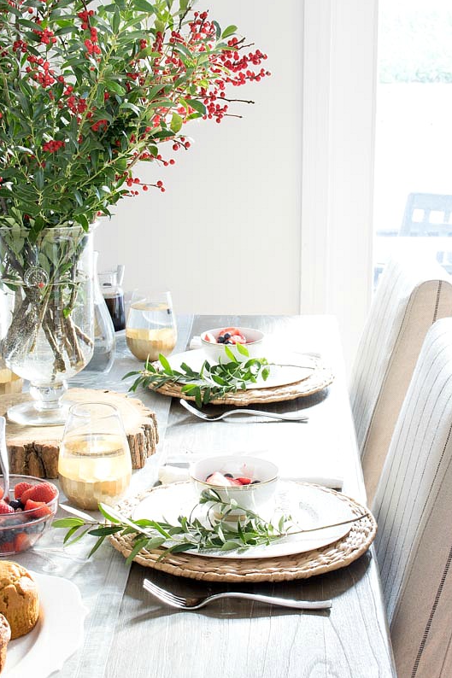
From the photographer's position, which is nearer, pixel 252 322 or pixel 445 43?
pixel 252 322

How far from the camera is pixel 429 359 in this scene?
50.4 inches

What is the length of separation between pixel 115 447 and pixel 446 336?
1.71 feet

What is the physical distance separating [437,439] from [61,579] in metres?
0.48

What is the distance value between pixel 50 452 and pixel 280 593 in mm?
462

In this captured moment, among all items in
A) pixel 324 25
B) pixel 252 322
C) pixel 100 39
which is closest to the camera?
pixel 100 39

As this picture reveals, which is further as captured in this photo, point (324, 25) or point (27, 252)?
point (324, 25)

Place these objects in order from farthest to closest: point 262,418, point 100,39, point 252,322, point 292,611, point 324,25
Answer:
point 324,25, point 252,322, point 262,418, point 100,39, point 292,611

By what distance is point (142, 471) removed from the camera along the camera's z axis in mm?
1254

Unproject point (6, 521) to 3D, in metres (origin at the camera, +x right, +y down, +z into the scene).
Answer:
(-0.24, 0.20, 0.97)

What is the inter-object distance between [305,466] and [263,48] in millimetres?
2200

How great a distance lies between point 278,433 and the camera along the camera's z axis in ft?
4.64

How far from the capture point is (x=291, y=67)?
3.08 m

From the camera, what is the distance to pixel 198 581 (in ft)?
3.04

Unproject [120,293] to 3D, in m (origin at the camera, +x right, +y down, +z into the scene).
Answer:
(-0.24, -0.11, 2.02)

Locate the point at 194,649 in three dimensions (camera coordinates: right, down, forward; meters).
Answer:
(-0.03, 0.29, 0.81)

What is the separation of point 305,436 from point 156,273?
6.39 ft

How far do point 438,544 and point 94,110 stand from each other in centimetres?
73

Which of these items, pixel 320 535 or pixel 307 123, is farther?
pixel 307 123

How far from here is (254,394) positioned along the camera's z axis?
1552 millimetres

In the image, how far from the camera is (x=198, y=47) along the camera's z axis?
127 centimetres

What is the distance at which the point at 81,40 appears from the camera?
3.89 ft

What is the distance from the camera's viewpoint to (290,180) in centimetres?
316
